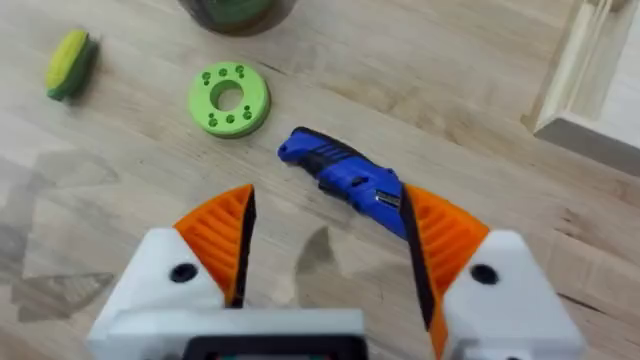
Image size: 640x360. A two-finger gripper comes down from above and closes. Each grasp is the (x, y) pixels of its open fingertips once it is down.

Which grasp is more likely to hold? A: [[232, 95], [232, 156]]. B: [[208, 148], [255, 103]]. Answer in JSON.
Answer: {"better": "A", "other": "finger_hits_object"}

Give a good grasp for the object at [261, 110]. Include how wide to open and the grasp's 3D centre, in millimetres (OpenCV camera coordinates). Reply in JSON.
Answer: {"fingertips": [[214, 155], [231, 95]], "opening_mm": 73, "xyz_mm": [-114, -56, 414]}

